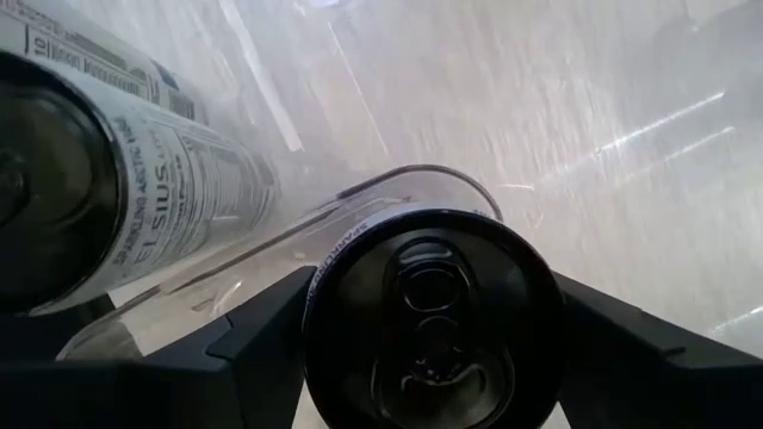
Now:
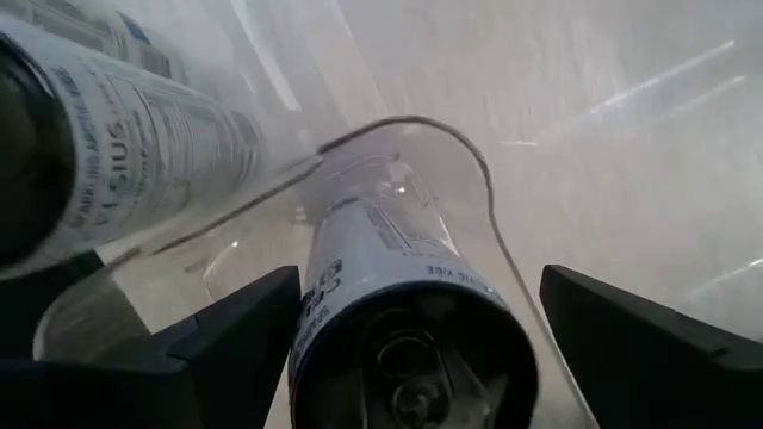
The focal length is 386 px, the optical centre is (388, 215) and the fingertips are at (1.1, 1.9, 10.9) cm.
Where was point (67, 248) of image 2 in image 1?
[105, 285]
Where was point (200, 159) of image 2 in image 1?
[226, 200]
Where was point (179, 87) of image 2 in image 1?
[211, 132]
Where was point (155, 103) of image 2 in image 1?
[193, 147]
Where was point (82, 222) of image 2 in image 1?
[124, 259]
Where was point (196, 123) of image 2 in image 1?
[224, 166]
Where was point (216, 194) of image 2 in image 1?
[235, 235]
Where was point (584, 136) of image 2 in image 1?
[585, 179]
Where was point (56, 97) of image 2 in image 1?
[115, 144]
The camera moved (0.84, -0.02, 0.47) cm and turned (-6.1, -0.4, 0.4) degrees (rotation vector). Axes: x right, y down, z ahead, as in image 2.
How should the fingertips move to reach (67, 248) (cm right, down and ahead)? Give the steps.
Same point in image 1: (105, 285)
Lens distortion: small
Without the rotation = (105, 285) rotated by (6.1, 0.4, -0.4) degrees = (113, 245)
Disparity in x = 113 − 67 = 46 px
Pixels from centre = 113 − 388 = -275 px
Depth = (focal length × move right − pixels from centre × move ahead) / disparity = (386 × 0.84 − (-275) × 0.47) / 46 = (324.24 − (-129.25)) / 46 = 453.49 / 46 = 9.9 cm
Right of the camera = (x − centre x) × depth / focal length = (67 − 388) × 9.9 / 386 = -8.2 cm
Down from the camera = (y − centre y) × depth / focal length = (248 − 215) × 9.9 / 386 = 0.8 cm
Offset = (right, down, depth) − fingertips = (-8.2, 0.8, 9.9) − (1.1, 1.9, 10.9) = (-9.3, -1.1, -1.0) cm
Between the fingers? no
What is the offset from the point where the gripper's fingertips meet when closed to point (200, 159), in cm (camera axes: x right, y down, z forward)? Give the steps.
Same point in image 1: (226, 200)
Lens distortion: small
Without the rotation = (226, 200) rotated by (6.1, 0.4, -0.4) degrees = (227, 160)
Disparity in x = 227 − 200 = 27 px
Pixels from centre = 227 − 388 = -161 px
Depth = (focal length × move right − pixels from centre × move ahead) / disparity = (386 × 0.84 − (-161) × 0.47) / 27 = (324.24 − (-75.67)) / 27 = 399.91 / 27 = 14.8 cm
Right of the camera = (x − centre x) × depth / focal length = (200 − 388) × 14.8 / 386 = -7.2 cm
Down from the camera = (y − centre y) × depth / focal length = (159 − 215) × 14.8 / 386 = -2.1 cm
Offset = (right, down, depth) − fingertips = (-7.2, -2.1, 14.8) − (1.1, 1.9, 10.9) = (-8.3, -4.0, 3.9) cm
Between the fingers? no
